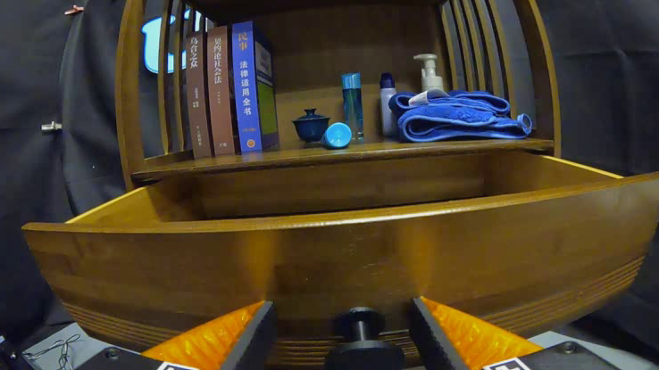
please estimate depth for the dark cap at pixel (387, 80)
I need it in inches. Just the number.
20.1
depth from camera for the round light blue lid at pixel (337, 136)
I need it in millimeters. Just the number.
339
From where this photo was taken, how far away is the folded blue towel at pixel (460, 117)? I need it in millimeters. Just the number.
323
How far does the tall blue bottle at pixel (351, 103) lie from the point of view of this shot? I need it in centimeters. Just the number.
52.1
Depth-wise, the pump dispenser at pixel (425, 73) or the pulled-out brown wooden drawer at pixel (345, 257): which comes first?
pulled-out brown wooden drawer
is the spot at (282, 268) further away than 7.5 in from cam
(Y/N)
N
